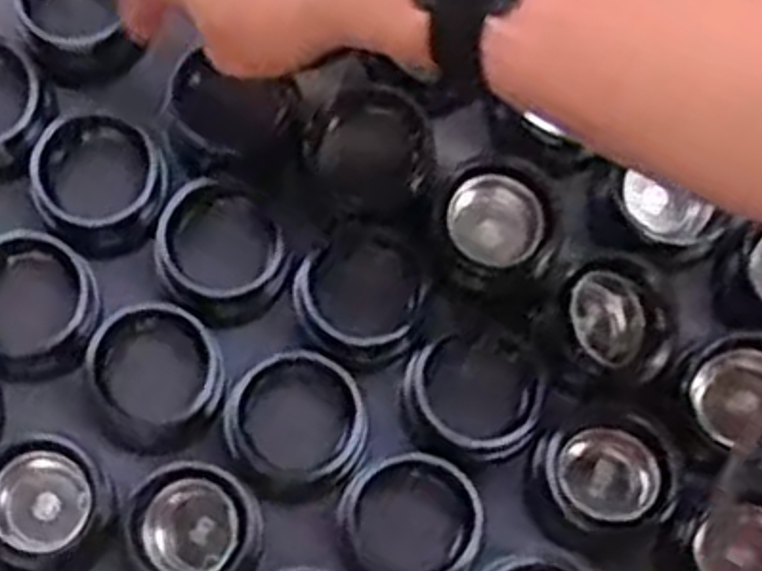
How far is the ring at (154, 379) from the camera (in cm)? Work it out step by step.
Edge pixels: (153, 304), (153, 454)
True size ≈ 7.0 cm
Apparent size = 454 - 304 = 150 px
Focal length ≈ 1230 px
Depth = focal length × true size / apparent size = 1230 × 7.0 / 150 = 57.4 cm
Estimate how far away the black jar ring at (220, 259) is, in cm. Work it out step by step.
Edge pixels: (220, 179), (220, 324)
True size ≈ 6.9 cm
Apparent size = 324 - 179 = 145 px
Depth = focal length × true size / apparent size = 1230 × 6.9 / 145 = 58.5 cm
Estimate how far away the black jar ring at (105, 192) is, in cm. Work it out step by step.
Edge pixels: (97, 114), (97, 254)
True size ≈ 6.8 cm
Apparent size = 254 - 114 = 140 px
Depth = focal length × true size / apparent size = 1230 × 6.8 / 140 = 59.7 cm
